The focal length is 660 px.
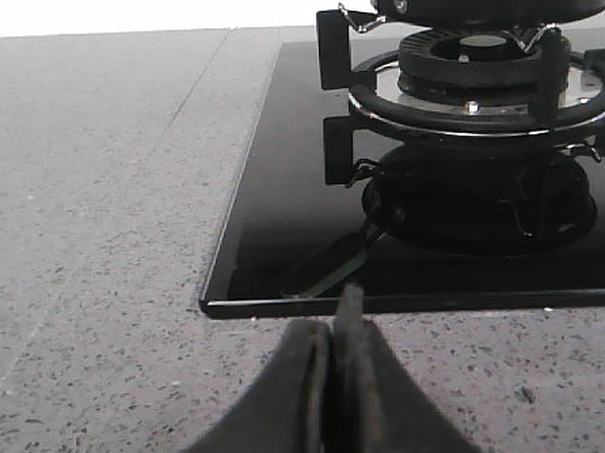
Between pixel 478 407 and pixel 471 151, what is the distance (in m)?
0.194

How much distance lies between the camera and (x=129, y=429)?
20.3 cm

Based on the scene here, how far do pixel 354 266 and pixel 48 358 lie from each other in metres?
0.117

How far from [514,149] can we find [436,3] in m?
0.090

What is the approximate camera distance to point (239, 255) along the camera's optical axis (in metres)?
0.284

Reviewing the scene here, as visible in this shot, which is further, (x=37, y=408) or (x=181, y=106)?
(x=181, y=106)

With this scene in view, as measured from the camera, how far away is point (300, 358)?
0.345ft

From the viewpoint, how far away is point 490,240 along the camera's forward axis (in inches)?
10.89

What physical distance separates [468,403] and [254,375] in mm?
69

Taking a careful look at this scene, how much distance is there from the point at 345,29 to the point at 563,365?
10.55 inches

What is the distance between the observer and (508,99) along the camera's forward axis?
39.0cm

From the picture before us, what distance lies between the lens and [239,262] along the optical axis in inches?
11.00

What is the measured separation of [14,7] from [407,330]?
632mm

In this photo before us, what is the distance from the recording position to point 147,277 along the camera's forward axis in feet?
0.912

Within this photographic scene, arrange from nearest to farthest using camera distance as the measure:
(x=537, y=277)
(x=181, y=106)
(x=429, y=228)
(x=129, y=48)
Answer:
(x=537, y=277) → (x=429, y=228) → (x=181, y=106) → (x=129, y=48)

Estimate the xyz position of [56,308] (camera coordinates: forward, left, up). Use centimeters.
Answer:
(26.3, 9.4, -3.1)

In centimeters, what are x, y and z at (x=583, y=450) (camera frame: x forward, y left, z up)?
(18.2, -7.8, -6.2)

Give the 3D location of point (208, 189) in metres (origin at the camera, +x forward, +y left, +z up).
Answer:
(0.353, 0.049, 0.020)

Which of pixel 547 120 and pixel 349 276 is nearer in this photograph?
pixel 349 276

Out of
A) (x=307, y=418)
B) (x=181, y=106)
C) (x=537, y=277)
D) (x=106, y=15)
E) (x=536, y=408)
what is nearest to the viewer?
(x=307, y=418)

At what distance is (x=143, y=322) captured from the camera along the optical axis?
250 mm

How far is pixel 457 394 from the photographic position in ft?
0.673

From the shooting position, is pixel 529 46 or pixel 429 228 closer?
pixel 429 228
